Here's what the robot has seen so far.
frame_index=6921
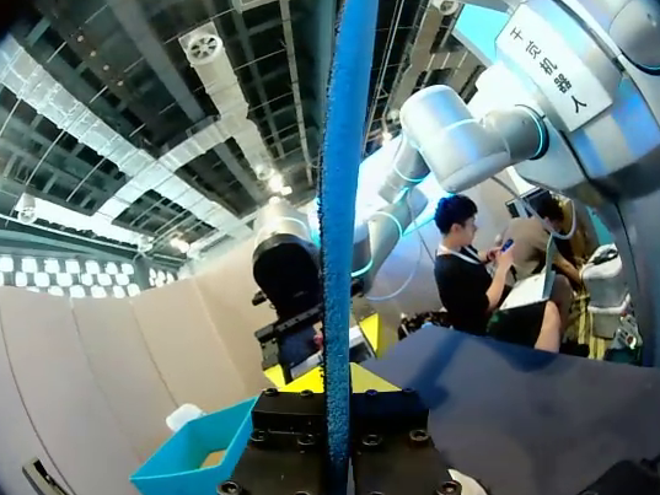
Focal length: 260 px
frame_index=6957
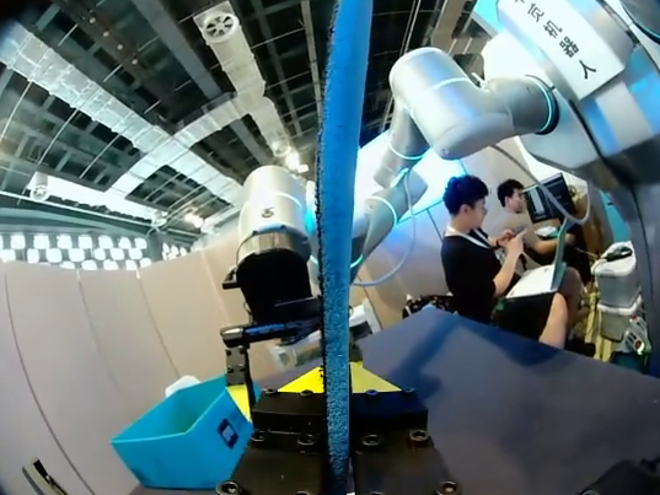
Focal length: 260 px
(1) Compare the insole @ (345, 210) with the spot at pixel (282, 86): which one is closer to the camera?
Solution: the insole @ (345, 210)
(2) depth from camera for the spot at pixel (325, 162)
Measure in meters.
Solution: The spot at pixel (325, 162) sits about 0.05 meters away.
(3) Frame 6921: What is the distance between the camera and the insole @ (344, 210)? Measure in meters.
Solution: Approximately 0.06 meters.
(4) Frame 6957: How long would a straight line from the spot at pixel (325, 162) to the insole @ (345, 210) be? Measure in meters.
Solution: Around 0.01 meters.
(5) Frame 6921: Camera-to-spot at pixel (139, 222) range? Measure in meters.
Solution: 6.24 meters from the camera.
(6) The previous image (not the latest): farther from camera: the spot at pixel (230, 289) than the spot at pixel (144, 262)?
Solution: no
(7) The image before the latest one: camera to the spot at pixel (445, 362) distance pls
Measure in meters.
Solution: 0.61 meters from the camera.
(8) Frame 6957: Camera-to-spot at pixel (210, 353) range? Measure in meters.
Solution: Roughly 2.26 meters.
